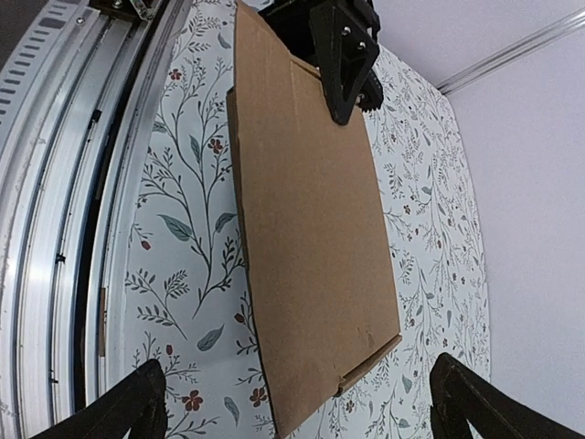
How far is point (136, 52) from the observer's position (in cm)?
26.8

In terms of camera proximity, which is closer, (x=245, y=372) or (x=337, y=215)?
(x=337, y=215)

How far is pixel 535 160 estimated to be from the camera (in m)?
0.558

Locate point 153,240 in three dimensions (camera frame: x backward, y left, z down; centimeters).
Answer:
(-24.1, 11.7, 1.9)

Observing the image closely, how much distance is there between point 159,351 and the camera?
0.718 ft

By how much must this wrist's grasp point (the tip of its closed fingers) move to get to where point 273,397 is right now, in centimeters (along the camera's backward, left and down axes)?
(-0.5, 0.8, 1.1)

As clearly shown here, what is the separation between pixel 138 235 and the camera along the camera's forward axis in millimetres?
234

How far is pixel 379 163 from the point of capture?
45.8cm

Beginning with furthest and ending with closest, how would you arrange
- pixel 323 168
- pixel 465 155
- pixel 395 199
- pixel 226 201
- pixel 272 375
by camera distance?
pixel 465 155 > pixel 395 199 > pixel 226 201 > pixel 323 168 > pixel 272 375

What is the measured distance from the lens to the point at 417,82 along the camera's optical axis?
0.654 meters

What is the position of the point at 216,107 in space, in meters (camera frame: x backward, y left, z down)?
(-0.310, 0.082, -0.117)

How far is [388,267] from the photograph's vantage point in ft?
0.673

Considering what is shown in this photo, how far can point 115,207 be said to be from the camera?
0.229 m

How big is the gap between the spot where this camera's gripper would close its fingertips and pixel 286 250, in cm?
5.1

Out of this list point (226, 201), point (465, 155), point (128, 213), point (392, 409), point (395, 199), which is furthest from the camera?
point (465, 155)

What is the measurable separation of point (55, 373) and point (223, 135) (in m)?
0.267

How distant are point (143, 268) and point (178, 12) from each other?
30.7 cm

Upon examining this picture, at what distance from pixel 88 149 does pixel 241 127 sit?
0.626ft

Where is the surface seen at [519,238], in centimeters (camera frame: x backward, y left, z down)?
(-57.1, -50.5, 4.6)

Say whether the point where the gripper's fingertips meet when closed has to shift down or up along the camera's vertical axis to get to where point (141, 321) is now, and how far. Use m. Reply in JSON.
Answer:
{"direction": "down", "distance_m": 0.029}

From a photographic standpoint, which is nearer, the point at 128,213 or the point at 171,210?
the point at 128,213

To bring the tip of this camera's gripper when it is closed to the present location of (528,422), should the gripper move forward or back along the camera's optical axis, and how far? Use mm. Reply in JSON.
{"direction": "back", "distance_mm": 47}

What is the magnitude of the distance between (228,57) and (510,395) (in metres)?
0.823

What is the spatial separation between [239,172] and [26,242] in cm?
19.7

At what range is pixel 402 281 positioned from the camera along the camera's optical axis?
418 millimetres

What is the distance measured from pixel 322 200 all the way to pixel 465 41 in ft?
2.453

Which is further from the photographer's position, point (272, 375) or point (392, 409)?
point (392, 409)
